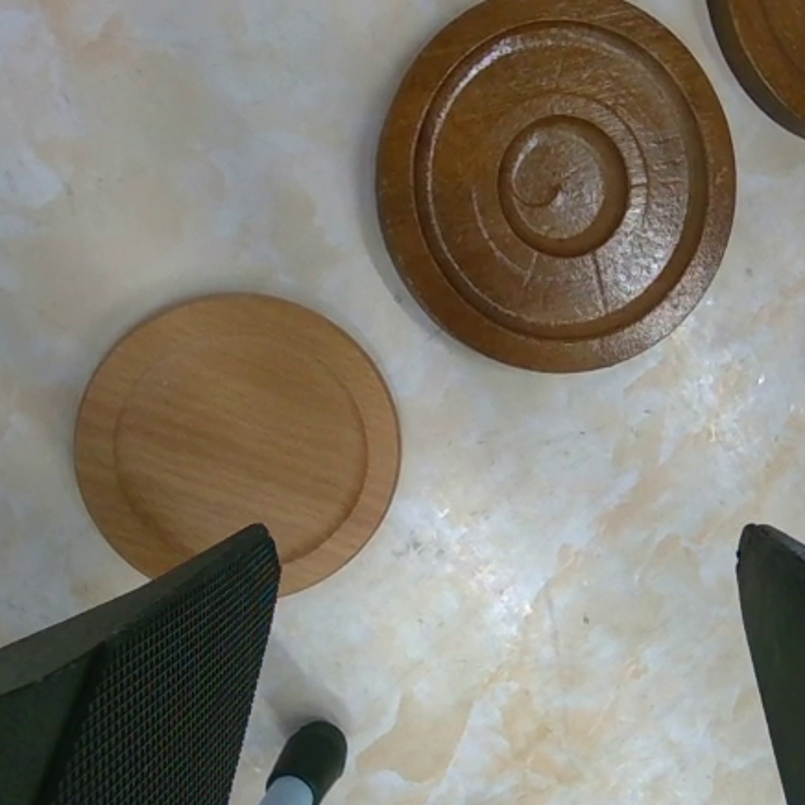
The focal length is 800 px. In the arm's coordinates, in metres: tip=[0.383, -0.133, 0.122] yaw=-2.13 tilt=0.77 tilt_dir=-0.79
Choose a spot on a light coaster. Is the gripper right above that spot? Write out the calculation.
Light coaster: pixel (237, 432)
Where the gripper would land: (433, 465)
Gap right in the picture ≈ -0.057 m
Gap up in the picture ≈ 0.012 m
Picture right, in the arm's axes = (cos(yaw), sin(yaw)) = (cos(-2.13), sin(-2.13)) = (-0.531, -0.848)
Picture up, in the arm's axes = (-sin(yaw), cos(yaw)) = (0.848, -0.531)
Move = gap right * picture right + gap up * picture up = -0.057 * (-0.531, -0.848) + 0.012 * (0.848, -0.531) = (0.040, 0.042) m
New position = tip + move = (0.383, -0.133) + (0.040, 0.042) = (0.423, -0.091) m
Length of the move = sqrt(0.040^2 + 0.042^2) = 0.058 m
Lined up (within 0.02 m)? 0.058 >= 0.02, so no
